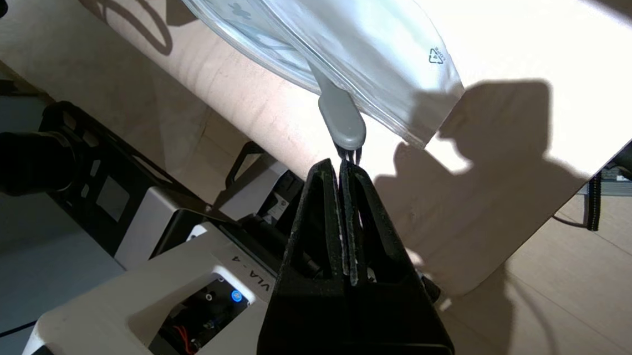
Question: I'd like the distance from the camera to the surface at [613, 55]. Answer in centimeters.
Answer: 20.9

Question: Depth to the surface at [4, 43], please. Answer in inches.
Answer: 63.5

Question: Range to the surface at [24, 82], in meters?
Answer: 1.591

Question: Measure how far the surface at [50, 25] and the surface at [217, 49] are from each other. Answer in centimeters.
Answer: 165.6

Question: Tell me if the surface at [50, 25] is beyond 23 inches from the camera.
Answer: Yes

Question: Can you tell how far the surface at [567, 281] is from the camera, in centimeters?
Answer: 92.7

